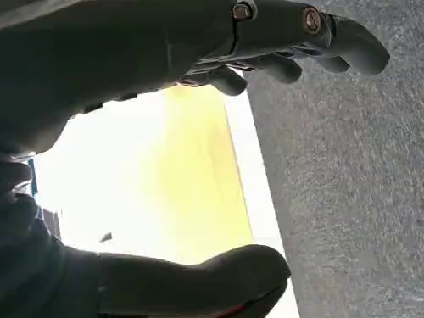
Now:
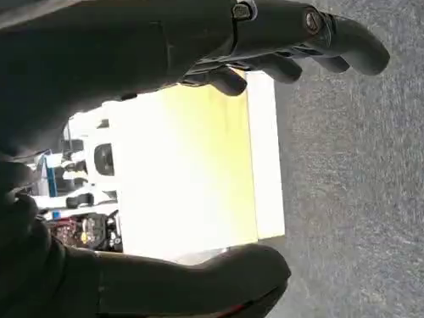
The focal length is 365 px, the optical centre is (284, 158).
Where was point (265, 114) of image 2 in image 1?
[262, 203]
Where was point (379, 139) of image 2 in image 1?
[371, 203]
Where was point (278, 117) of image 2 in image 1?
[275, 203]
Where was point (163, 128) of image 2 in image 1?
[165, 232]
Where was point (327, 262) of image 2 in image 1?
out of view
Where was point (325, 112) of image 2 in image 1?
[317, 189]
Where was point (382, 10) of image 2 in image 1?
[348, 90]
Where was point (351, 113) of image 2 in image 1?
[341, 184]
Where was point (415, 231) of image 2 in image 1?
out of view
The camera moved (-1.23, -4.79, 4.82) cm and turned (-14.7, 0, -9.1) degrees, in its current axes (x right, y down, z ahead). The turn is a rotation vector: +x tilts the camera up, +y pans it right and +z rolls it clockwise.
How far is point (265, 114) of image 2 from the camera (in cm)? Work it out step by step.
Match in image 1: (262, 203)
Lens distortion: small
With the camera's turn undone = (262, 203) rotated by (14.7, 0, 9.1) degrees = (263, 105)
Disparity in y = 105 - 114 = -9 px, too small to triangulate
Depth ≈ 163.7 cm
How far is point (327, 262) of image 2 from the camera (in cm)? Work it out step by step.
Match in image 1: out of view, so can't triangulate
Depth ≈ 128.5 cm
